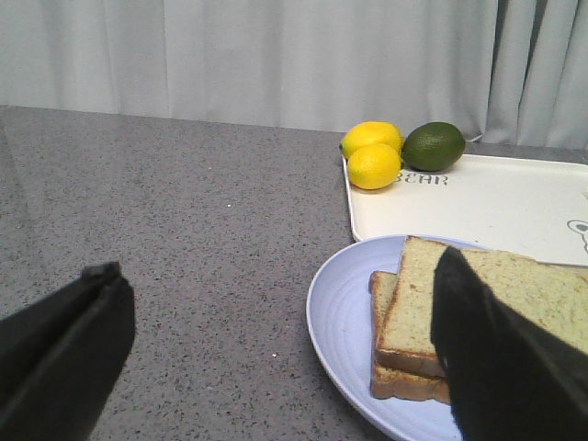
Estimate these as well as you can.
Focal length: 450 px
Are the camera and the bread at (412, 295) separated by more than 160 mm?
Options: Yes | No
Yes
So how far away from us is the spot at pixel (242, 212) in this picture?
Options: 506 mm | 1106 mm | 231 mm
506 mm
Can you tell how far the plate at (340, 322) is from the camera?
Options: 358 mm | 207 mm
358 mm
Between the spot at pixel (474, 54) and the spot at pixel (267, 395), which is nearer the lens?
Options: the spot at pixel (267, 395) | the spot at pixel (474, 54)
the spot at pixel (267, 395)
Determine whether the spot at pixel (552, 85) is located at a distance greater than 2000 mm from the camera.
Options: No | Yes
No
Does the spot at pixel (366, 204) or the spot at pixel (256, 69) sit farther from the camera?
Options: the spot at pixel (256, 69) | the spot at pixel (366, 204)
the spot at pixel (256, 69)
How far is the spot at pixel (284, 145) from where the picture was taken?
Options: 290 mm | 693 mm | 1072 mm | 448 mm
693 mm
